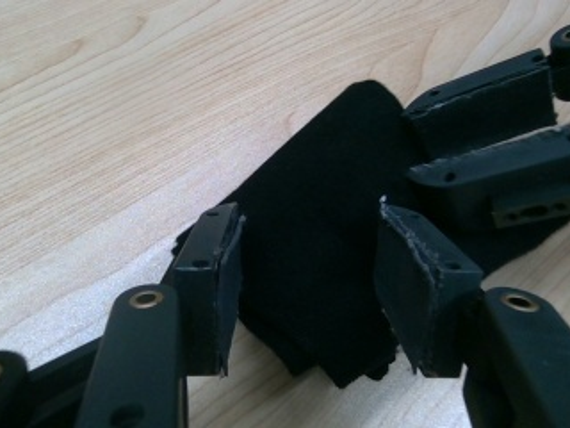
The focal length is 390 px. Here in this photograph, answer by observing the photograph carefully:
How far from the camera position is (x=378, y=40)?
206 mm

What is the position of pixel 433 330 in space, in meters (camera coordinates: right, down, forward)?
(0.027, 0.021, 0.071)

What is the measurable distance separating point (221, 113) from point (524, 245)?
0.402 feet

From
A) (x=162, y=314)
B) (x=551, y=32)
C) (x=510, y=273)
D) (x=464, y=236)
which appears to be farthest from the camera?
(x=551, y=32)

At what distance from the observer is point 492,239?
0.357ft

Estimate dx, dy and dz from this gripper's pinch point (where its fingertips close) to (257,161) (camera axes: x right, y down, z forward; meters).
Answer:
(-0.017, -0.029, 0.043)

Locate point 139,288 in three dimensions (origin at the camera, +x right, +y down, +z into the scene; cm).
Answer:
(-2.7, 1.4, 7.0)

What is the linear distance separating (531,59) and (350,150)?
0.056 metres

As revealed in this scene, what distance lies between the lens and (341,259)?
10.0 cm

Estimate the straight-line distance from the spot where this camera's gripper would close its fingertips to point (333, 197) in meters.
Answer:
0.015

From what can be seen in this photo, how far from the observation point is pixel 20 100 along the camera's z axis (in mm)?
159

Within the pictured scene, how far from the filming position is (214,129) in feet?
0.534

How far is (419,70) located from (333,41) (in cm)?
4.6

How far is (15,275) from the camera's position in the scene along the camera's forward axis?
0.123 metres

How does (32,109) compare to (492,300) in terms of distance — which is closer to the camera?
(492,300)

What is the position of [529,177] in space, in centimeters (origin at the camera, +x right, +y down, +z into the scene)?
(5.9, -0.9, 9.5)

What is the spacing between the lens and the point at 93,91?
166 mm

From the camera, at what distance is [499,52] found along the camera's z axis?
0.693 ft

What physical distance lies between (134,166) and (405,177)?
102mm

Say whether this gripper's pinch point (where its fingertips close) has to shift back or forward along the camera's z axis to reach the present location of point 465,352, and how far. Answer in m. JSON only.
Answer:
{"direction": "back", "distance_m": 0.044}

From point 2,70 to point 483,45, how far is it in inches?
9.44

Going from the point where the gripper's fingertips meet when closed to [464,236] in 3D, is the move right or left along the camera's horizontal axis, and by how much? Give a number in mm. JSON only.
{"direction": "right", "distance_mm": 45}

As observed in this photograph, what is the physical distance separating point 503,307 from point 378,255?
33 millimetres

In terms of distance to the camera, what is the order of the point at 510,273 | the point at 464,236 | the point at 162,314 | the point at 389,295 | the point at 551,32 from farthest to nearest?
the point at 551,32
the point at 510,273
the point at 464,236
the point at 389,295
the point at 162,314

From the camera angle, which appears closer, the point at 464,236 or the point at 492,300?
the point at 492,300

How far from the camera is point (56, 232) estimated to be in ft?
0.433

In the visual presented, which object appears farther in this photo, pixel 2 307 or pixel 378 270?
pixel 2 307
